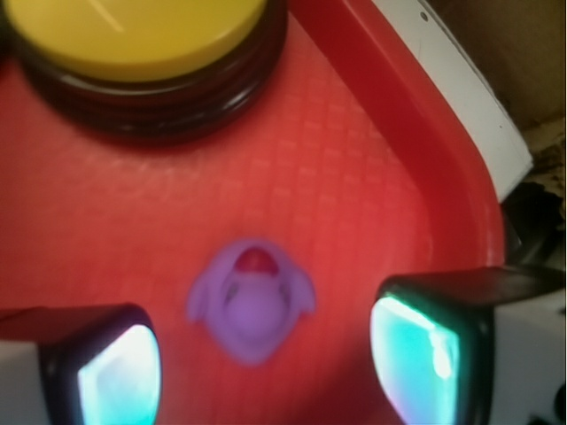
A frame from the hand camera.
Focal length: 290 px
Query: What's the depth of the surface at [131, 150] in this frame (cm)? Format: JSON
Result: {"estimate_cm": 9.9}
